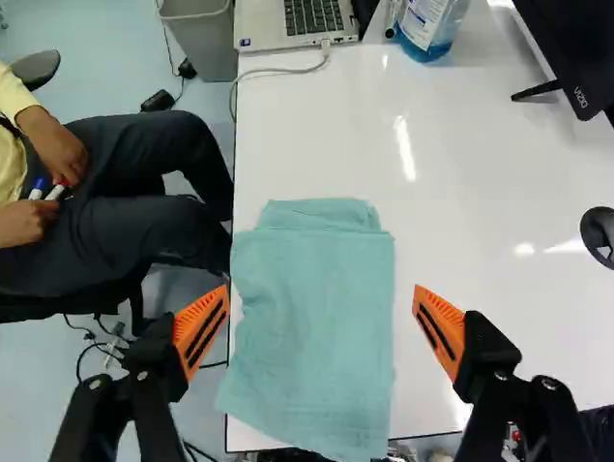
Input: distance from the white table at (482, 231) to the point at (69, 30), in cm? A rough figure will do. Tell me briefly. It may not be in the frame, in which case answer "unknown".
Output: Just about 304cm.
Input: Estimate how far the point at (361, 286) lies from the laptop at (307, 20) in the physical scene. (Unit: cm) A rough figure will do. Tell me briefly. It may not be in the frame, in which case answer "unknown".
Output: Approximately 48cm.
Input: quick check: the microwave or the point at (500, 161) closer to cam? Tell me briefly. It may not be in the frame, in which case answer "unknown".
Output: unknown
